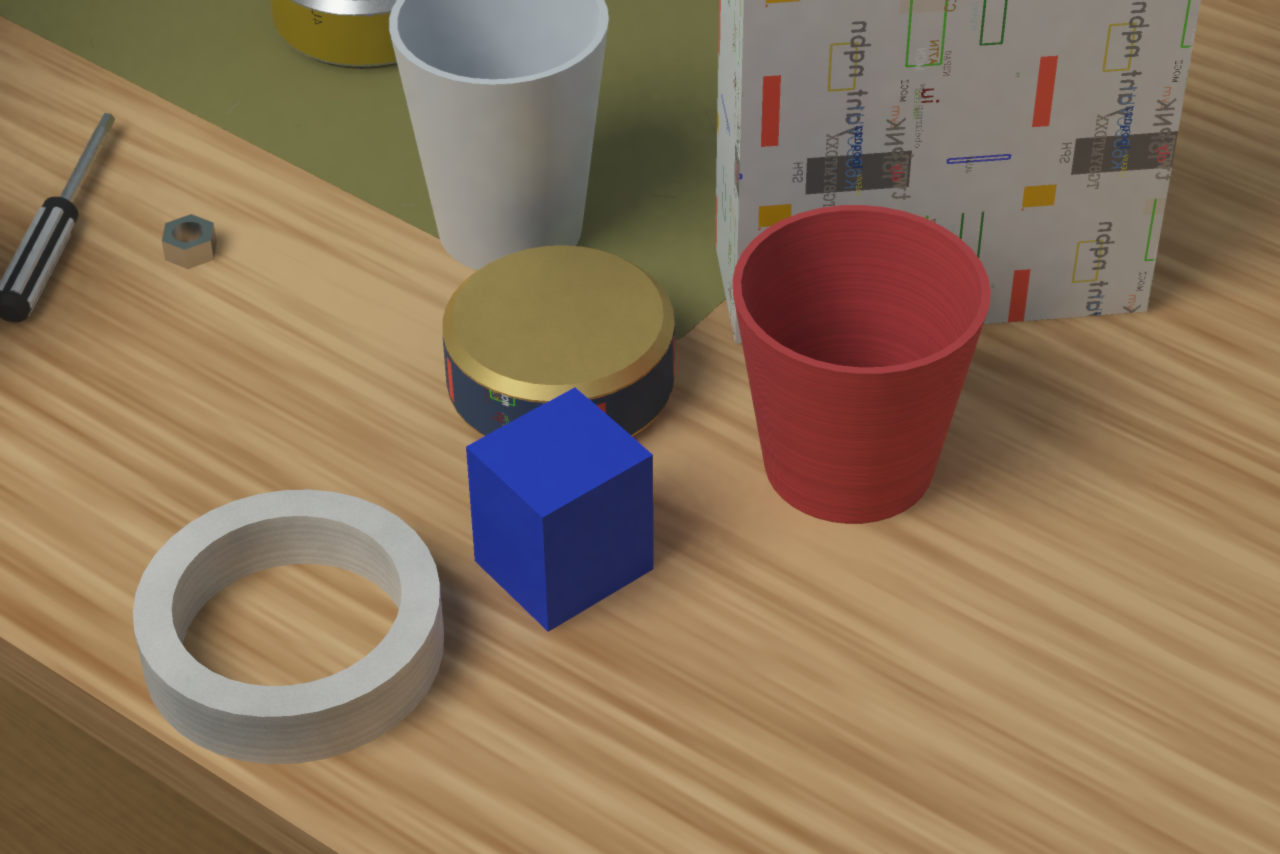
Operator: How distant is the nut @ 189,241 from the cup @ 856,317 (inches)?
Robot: Roughly 10.9 in.
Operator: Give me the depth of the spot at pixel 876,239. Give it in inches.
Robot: Roughly 35.4 in.
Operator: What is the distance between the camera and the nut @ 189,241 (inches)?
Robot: Roughly 39.9 in.
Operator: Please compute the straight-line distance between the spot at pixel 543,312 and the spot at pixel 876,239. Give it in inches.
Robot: Roughly 4.9 in.
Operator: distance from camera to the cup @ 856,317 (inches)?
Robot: Roughly 36.1 in.
